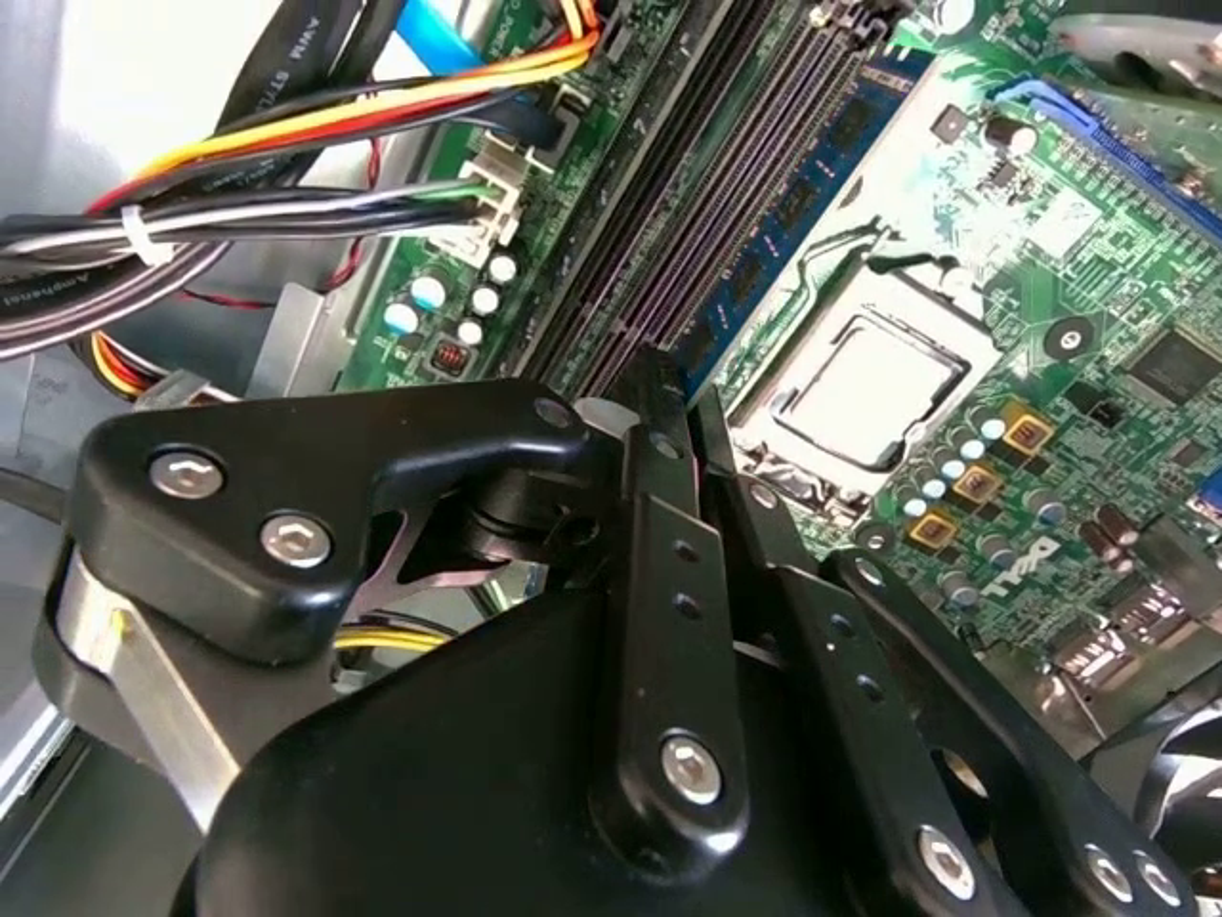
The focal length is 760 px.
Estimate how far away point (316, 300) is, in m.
0.189
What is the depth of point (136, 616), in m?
0.070
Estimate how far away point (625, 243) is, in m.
0.171
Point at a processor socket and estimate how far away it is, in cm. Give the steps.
Pixel: (884, 358)
Edge pixels: (797, 469), (937, 295)
Apparent size = √((937 - 797)² + (469 - 295)²) = 223 px
Real size ≈ 5.5 cm
Depth = focal length · real size / apparent size = 760 · 5.5 / 223 = 18.7 cm
